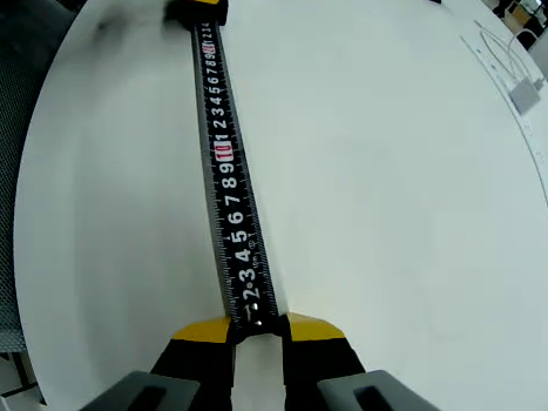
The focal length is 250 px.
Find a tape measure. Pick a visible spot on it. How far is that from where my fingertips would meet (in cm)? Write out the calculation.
Where the fingertips would meet: pixel (258, 313), depth: about 12.5 cm
Tape measure: pixel (249, 301), depth: about 11.2 cm
Forward = object depth - fingertip depth = 11.2 - 12.5 = -1.3 cm
Right of the fingertips: about -0.5 cm
Down from the fingertips: about -1.3 cm
Total distance = sqrt(forward^2 + right^2 + down^2) = sqrt((-1.3)^2 + (-0.5)^2 + (-1.3)^2) = 1.9 cm
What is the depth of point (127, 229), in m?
0.138
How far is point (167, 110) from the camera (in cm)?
16.2
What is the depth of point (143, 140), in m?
0.155
